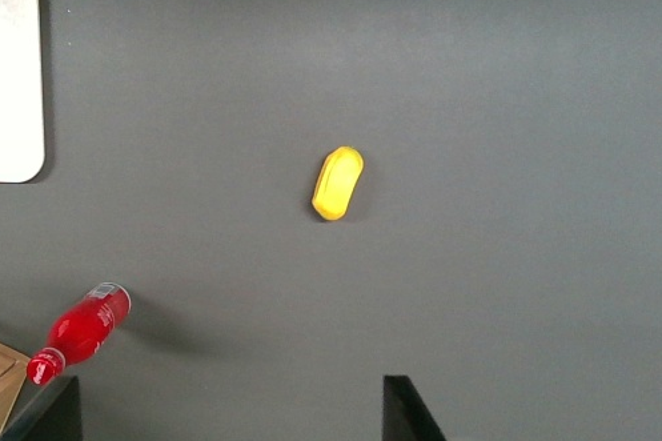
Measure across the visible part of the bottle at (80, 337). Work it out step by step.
True size ≈ 5.0 cm
Edge pixels: (60, 317), (95, 352)
Size in the image = sqrt((95 - 60)^2 + (352 - 317)^2) = 49 px
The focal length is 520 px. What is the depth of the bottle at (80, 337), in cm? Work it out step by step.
Depth = focal length * true size / size in the image = 520 * 5.0 / 49 = 53.1 cm
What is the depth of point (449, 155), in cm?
59.5
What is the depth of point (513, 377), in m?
0.636
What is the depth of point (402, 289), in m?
0.620
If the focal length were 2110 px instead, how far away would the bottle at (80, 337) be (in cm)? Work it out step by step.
Depth = focal length * true size / size in the image = 2110 * 5.0 / 49 = 215.3 cm
